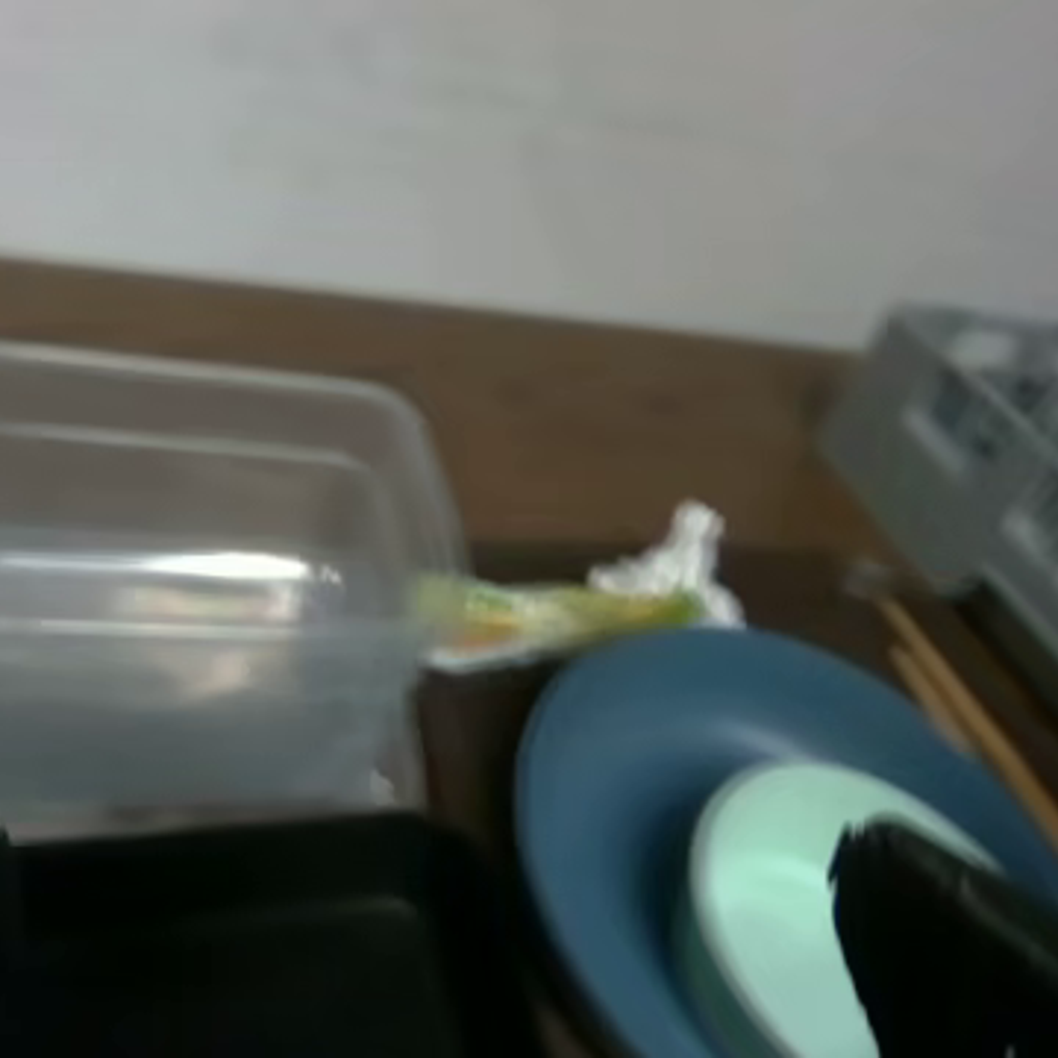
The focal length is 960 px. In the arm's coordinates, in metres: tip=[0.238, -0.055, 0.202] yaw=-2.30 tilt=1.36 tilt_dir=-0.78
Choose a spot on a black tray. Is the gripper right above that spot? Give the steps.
Black tray: pixel (295, 938)
Where the gripper would land: below the image
Gap right in the image ≈ 0.010 m
Gap up in the image ≈ 0.103 m
Image right, in the arm's axes = (cos(yaw), sin(yaw)) = (cos(-2.30), sin(-2.30)) = (-0.666, -0.746)
Image up, in the arm's axes = (-sin(yaw), cos(yaw)) = (0.746, -0.666)
Move = gap right × image right + gap up × image up = 0.010 × (-0.666, -0.746) + 0.103 × (0.746, -0.666) = (0.070, -0.076) m
Goal = tip + move = (0.238, -0.055) + (0.070, -0.076) = (0.308, -0.131) m
Distance to move = √(0.070² + (-0.076)²) = 0.103 m
Lined up (within 0.02 m)? 0.103 ≥ 0.02, so no
